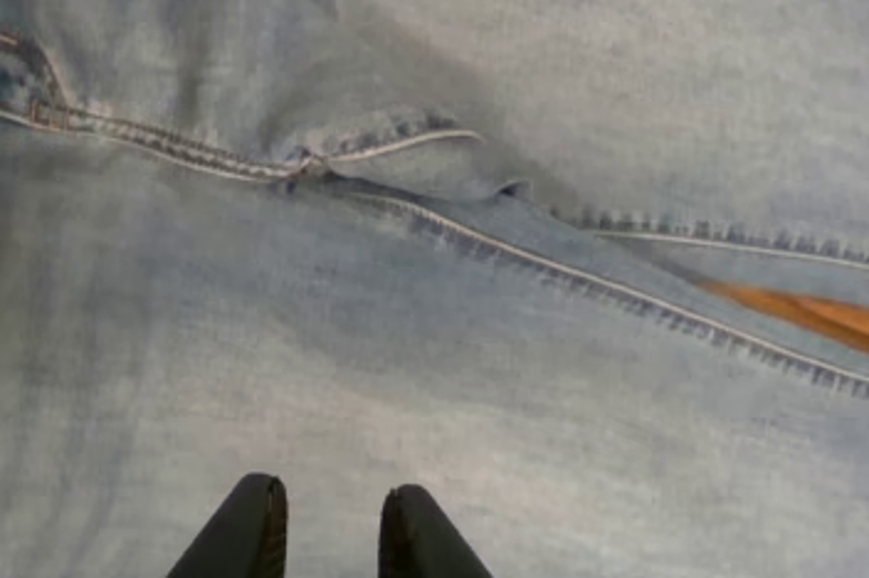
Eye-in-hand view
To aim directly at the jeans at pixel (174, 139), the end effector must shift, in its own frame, down.
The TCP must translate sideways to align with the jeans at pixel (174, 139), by 2.5 inches to the left.
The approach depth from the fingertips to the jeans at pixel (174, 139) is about 8.7 inches.
